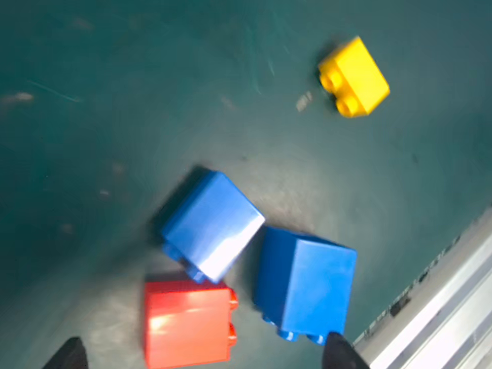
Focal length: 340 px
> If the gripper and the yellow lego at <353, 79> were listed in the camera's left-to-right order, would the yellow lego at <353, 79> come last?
yes
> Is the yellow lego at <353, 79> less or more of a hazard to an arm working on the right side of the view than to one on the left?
more
